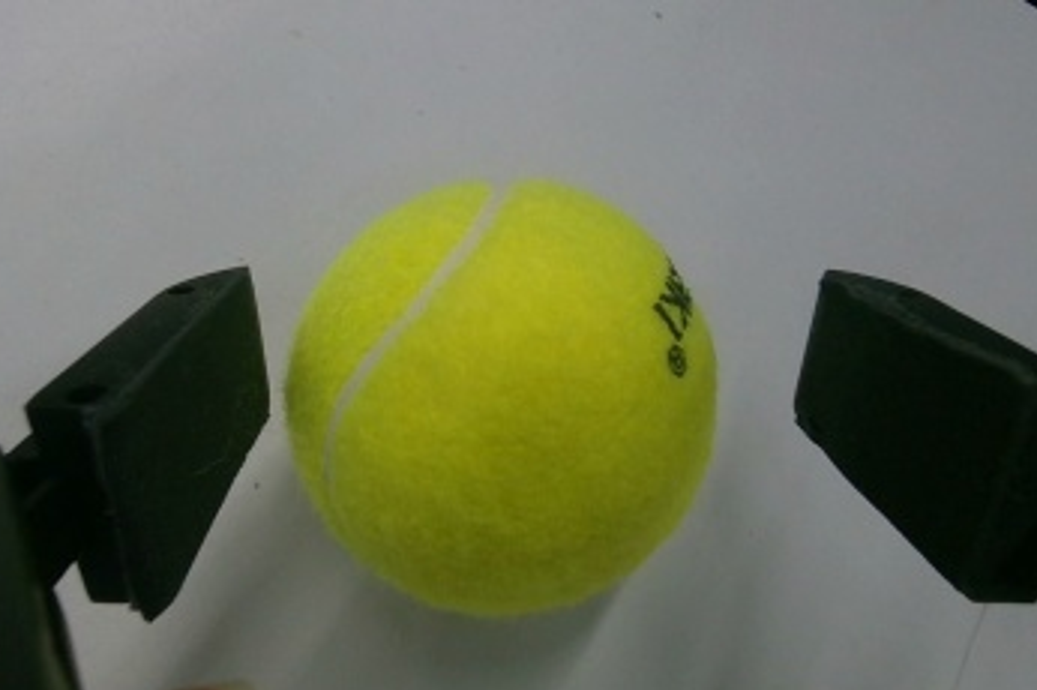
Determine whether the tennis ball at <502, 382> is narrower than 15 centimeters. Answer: yes
